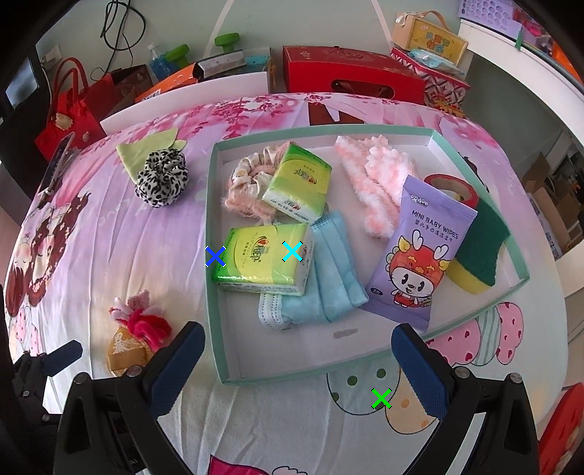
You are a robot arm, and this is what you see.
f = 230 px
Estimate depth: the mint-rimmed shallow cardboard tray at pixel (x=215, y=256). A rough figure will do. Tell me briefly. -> It's roughly 17cm from the lens.
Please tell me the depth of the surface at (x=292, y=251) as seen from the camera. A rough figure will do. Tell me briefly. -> Looks like 14cm.
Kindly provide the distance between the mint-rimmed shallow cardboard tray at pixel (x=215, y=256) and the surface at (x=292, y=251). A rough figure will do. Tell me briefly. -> They're about 7cm apart.
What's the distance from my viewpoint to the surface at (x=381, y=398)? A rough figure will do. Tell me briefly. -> 13cm.
